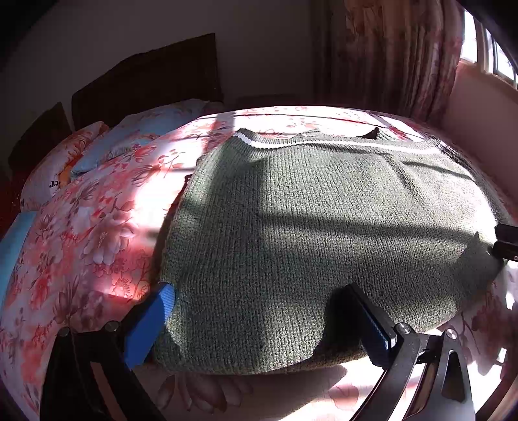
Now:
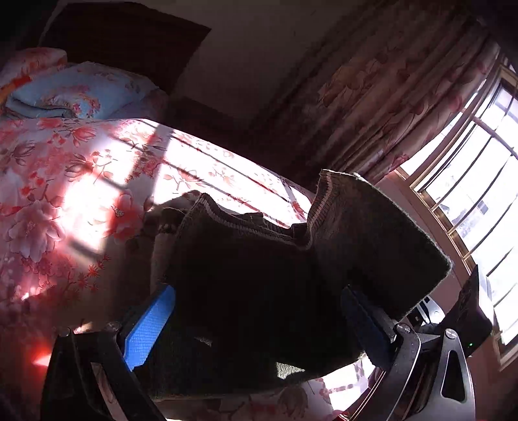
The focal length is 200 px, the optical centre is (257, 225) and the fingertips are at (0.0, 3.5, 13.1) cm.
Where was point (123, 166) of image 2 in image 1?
[192, 153]
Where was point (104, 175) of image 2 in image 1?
[173, 167]
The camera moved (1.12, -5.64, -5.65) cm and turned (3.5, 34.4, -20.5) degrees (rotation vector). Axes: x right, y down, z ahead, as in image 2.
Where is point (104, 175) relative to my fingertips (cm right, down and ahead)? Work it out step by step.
Match in image 1: (173, 167)
Lens distortion: too large to triangulate
Depth by eye ≈ 21.3 cm
Right of the camera ≈ -21.6 cm
Down from the camera ≈ -7.1 cm
From the fingertips = (right, down, depth) - fingertips = (-21.6, -7.1, 21.3) - (0.0, 3.5, 13.1) = (-21.6, -10.6, 8.2) cm
Between the fingers? no
